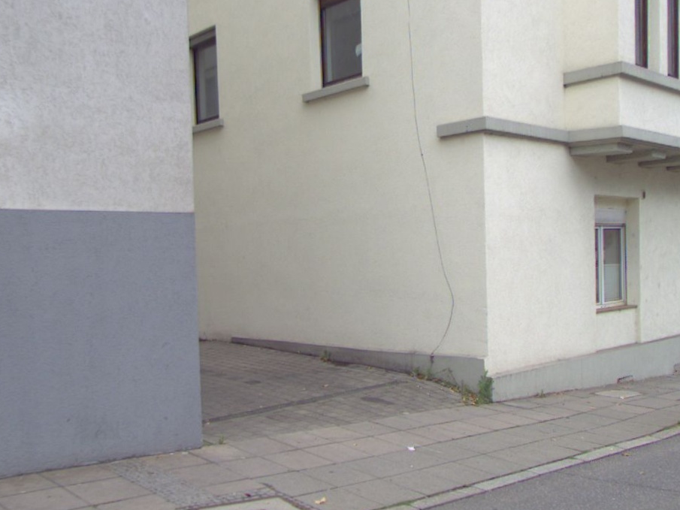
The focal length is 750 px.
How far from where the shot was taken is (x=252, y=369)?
11.1m

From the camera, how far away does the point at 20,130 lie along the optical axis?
18.5 feet

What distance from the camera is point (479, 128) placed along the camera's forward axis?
10.4 meters

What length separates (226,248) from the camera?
14448mm

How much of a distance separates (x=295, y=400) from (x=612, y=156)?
7.05 m

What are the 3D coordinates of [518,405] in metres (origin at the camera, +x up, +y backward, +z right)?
(-1.90, -9.92, 2.31)

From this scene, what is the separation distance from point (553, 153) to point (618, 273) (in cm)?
357

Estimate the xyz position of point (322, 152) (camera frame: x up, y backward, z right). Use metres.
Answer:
(1.62, -12.52, -0.31)

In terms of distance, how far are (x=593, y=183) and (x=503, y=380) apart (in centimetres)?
391

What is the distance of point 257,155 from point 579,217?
5.61 metres

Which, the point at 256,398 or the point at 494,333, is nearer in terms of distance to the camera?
the point at 256,398

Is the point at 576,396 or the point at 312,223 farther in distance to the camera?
the point at 312,223

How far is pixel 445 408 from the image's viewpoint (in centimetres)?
928

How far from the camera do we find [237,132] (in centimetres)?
1410

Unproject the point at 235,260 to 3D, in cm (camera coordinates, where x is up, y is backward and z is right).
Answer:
(-10, -1427, -204)

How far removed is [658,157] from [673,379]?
145 inches

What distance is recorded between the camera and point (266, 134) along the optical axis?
13.5 metres

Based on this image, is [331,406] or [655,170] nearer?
[331,406]

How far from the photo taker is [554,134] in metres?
11.5

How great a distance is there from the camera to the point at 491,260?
10389mm

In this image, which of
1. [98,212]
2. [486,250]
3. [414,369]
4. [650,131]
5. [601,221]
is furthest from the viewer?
[601,221]

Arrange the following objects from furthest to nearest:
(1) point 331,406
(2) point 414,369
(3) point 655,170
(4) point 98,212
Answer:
(3) point 655,170 > (2) point 414,369 > (1) point 331,406 > (4) point 98,212

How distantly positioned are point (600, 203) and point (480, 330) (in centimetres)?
407
